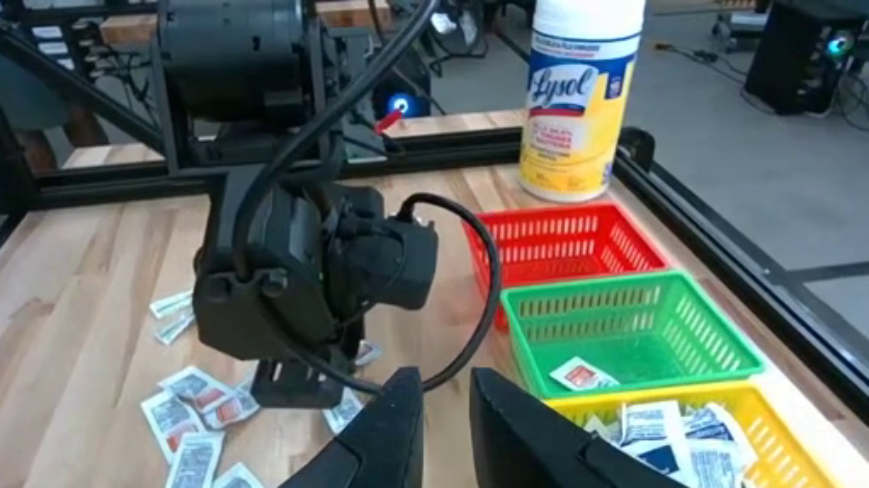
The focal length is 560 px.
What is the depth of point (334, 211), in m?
0.325
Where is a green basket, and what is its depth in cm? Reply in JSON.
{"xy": [636, 322], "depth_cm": 45.8}
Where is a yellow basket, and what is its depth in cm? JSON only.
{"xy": [788, 478], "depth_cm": 31.5}
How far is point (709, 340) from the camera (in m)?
0.404
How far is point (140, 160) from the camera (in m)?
0.745
